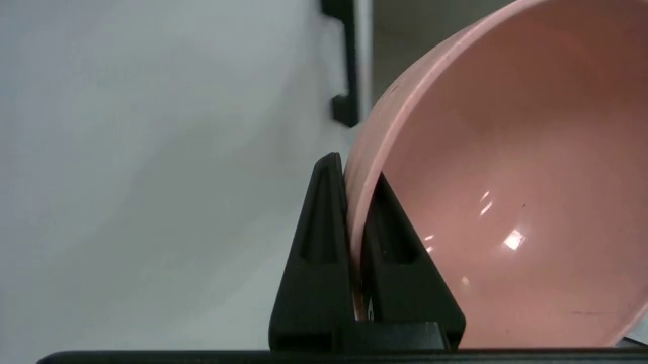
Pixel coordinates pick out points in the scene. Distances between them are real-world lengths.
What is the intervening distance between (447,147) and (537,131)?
4.0 cm

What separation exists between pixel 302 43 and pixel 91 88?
124mm

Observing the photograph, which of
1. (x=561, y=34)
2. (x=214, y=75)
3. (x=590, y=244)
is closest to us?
(x=561, y=34)

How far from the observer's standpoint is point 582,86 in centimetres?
12.6

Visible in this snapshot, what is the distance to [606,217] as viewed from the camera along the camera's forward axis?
0.471 feet

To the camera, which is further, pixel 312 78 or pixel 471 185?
pixel 312 78

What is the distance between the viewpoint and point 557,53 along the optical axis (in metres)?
0.12

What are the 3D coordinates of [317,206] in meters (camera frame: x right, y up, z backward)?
(-0.002, -0.006, -0.094)

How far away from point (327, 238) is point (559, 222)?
0.12 metres

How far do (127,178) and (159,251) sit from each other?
0.07 m

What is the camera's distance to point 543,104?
13.4 centimetres

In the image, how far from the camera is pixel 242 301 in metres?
0.33

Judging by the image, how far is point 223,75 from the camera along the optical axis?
0.19m

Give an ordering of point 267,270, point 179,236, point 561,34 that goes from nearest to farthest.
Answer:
1. point 561,34
2. point 179,236
3. point 267,270

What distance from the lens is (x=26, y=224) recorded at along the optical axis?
0.538 feet

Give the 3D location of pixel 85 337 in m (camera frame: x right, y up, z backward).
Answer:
(-0.161, -0.102, -0.223)

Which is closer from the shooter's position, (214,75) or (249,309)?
(214,75)

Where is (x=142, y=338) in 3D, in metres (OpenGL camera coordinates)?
(-0.143, -0.119, -0.260)

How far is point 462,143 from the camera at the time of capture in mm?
141

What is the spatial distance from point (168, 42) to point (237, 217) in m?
0.14

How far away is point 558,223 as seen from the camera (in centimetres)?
15.1

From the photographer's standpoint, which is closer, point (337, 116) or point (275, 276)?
point (337, 116)

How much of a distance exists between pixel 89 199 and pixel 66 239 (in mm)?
26
